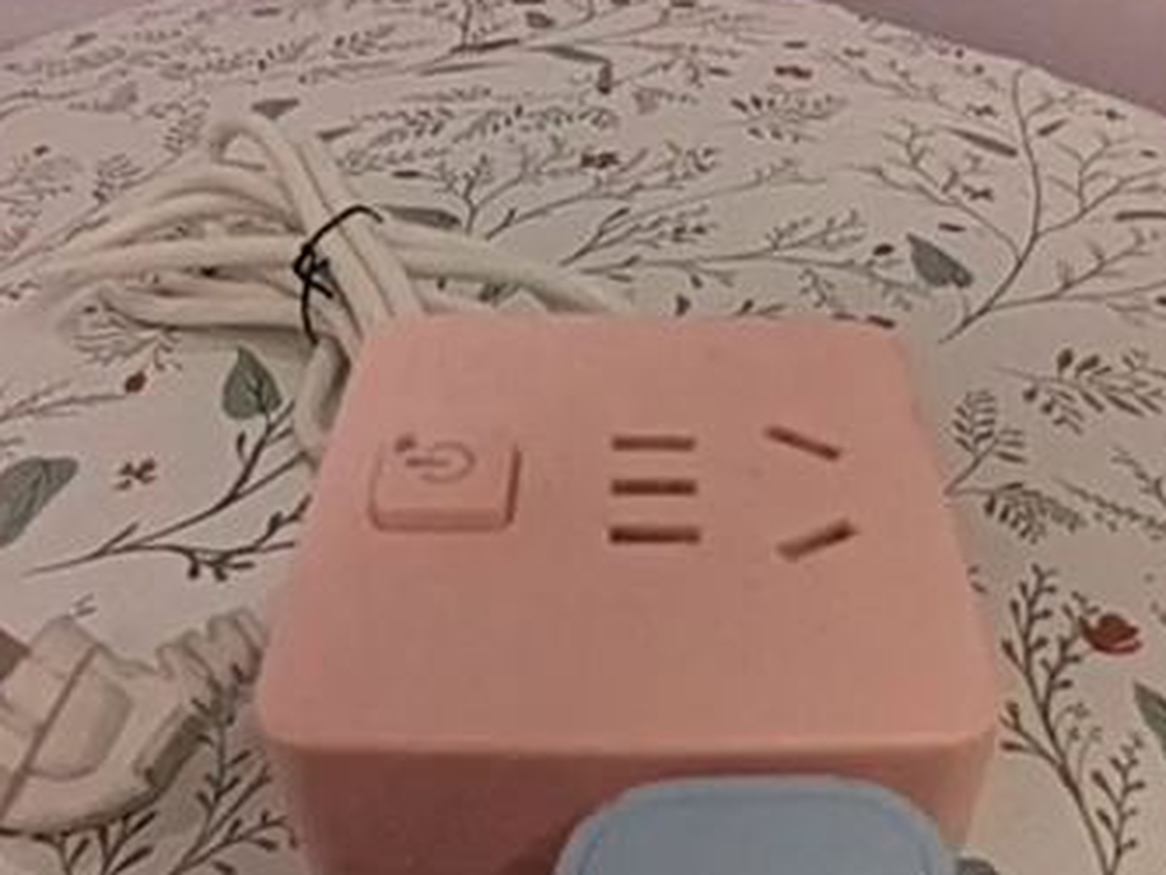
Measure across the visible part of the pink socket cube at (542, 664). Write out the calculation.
Actual size ~ 5.8 cm
Endpoints: (270, 746), (954, 541)
Size in the image = sqrt((954 - 270)**2 + (746 - 541)**2) = 714 px
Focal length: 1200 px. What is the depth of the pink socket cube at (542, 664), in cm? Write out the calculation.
Depth = focal length * actual size / size in the image = 1200 * 5.8 / 714 = 9.7 cm
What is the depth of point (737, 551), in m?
0.099
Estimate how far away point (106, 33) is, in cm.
47.8
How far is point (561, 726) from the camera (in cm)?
8.5
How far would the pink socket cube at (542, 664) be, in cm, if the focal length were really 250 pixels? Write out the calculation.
Depth = focal length * actual size / size in the image = 250 * 5.8 / 714 = 2.0 cm
